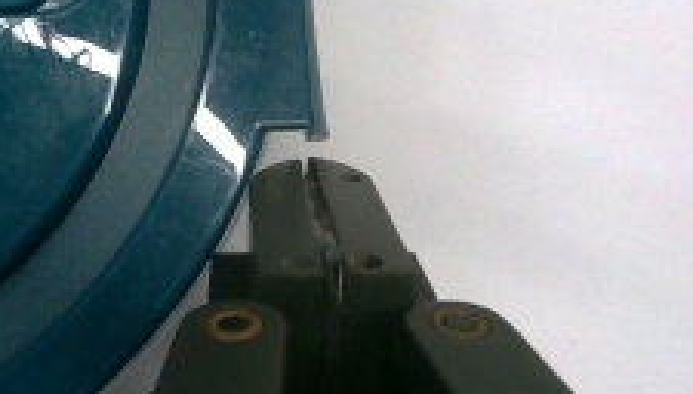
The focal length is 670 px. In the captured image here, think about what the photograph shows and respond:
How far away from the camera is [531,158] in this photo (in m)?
0.167

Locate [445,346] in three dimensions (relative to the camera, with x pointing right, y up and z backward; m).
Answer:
(0.010, -0.015, -0.070)

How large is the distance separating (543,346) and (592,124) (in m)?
0.055

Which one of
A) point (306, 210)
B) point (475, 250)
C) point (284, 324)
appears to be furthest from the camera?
point (475, 250)

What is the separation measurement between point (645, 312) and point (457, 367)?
115 millimetres

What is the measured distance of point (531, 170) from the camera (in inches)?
6.57

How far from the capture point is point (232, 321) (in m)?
0.074

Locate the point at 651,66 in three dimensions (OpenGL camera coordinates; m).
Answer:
(0.074, 0.032, -0.176)

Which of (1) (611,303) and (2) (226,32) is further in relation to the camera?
(1) (611,303)

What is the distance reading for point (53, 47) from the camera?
0.357 feet

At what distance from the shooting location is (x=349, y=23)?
0.542ft

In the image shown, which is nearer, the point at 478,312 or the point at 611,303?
the point at 478,312

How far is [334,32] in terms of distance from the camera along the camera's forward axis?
0.164m

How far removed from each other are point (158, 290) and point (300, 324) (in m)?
0.029

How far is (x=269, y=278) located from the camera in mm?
79

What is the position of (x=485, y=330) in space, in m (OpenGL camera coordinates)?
(0.014, -0.014, -0.074)

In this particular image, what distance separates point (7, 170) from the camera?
0.343 ft

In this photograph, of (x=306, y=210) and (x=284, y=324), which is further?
(x=306, y=210)

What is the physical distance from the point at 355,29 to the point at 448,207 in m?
0.049

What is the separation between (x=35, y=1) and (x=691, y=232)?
0.504 feet

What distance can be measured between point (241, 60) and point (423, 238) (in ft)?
0.233

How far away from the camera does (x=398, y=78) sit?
0.165m

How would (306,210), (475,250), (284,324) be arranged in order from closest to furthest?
(284,324), (306,210), (475,250)
